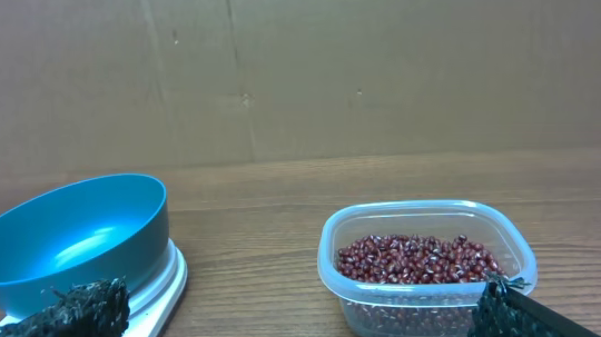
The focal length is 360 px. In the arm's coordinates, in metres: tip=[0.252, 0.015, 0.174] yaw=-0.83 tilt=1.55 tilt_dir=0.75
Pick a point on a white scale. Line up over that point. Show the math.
White scale: at (156, 296)
Spot straight below the gripper: below the image
Error right in the image ≈ -0.156 m
Error up in the image ≈ 0.176 m
Image right, in the arm's axes = (cos(yaw), sin(yaw)) = (cos(-0.83), sin(-0.83)) = (0.675, -0.738)
Image up, in the arm's axes = (-sin(yaw), cos(yaw)) = (0.738, 0.675)
Move = error right * image right + error up * image up = -0.156 * (0.675, -0.738) + 0.176 * (0.738, 0.675) = (0.025, 0.234) m
New position = tip + move = (0.252, 0.015) + (0.025, 0.234) = (0.277, 0.249) m
Distance to move = sqrt(0.025^2 + 0.234^2) = 0.235 m
Lined up to begin with (within 0.02 m)? 0.235 >= 0.02, so no
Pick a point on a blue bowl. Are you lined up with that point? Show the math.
Blue bowl: at (81, 236)
Spot straight below the gripper: below the image
Error right in the image ≈ -0.260 m
Error up in the image ≈ 0.245 m
Image right, in the arm's axes = (cos(yaw), sin(yaw)) = (cos(-0.83), sin(-0.83)) = (0.675, -0.738)
Image up, in the arm's axes = (-sin(yaw), cos(yaw)) = (0.738, 0.675)
Move = error right * image right + error up * image up = -0.260 * (0.675, -0.738) + 0.245 * (0.738, 0.675) = (0.005, 0.357) m
New position = tip + move = (0.252, 0.015) + (0.005, 0.357) = (0.257, 0.372) m
Distance to move = sqrt(0.005^2 + 0.357^2) = 0.357 m
Lined up (within 0.02 m)? 0.357 >= 0.02, so no
